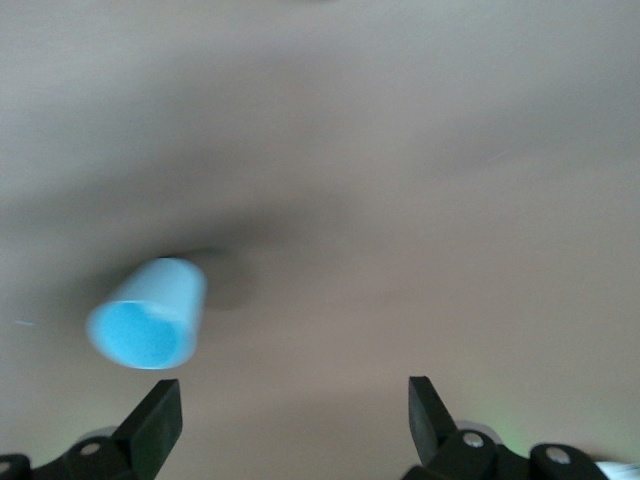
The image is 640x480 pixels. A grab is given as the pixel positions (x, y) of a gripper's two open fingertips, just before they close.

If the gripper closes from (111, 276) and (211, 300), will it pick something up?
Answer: Yes

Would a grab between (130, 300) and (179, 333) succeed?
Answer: No

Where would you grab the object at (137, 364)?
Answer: [[95, 310], [200, 341]]

